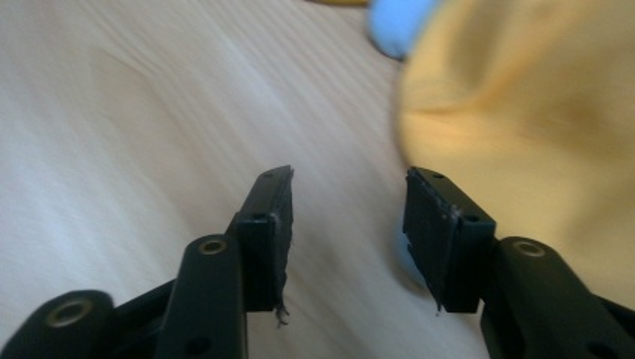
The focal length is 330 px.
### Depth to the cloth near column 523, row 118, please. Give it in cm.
16.6 cm

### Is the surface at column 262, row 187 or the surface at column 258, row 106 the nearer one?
The surface at column 262, row 187

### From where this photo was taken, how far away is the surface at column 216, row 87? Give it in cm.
15.1 cm

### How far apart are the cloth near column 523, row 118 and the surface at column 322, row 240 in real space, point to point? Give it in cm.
12.2 cm

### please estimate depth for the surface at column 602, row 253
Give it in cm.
15.4 cm

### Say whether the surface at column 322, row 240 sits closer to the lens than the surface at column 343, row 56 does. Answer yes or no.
Yes

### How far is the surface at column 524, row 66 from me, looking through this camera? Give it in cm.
15.5 cm

